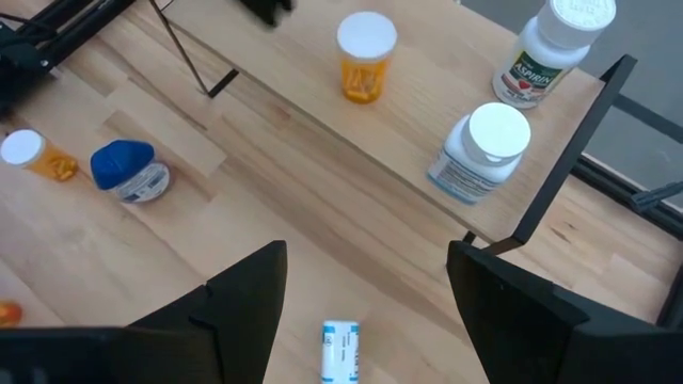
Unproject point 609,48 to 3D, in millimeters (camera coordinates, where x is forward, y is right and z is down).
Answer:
(1505, 1190, -641)

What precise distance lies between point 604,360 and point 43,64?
66.2cm

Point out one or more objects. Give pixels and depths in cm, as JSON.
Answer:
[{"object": "orange bottle", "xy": [364, 59], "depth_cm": 25.8}]

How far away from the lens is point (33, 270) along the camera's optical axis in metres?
0.419

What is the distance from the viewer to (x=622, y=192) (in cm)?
42.7

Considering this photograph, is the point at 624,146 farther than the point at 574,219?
Yes

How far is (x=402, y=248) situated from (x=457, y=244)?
0.328 m

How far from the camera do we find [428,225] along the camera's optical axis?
1.423ft

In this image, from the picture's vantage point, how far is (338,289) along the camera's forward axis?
41.0cm

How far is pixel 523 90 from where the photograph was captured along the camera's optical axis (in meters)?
0.290

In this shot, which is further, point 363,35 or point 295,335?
point 295,335

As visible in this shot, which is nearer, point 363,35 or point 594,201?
point 363,35

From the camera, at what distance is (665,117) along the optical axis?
4.601ft

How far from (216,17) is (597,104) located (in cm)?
36.2

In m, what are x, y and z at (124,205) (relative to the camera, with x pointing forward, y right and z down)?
(0.444, -0.275, 0.013)

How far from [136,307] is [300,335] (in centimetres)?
19.6

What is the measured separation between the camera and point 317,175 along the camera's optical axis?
456 millimetres

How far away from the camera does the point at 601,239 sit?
0.426m
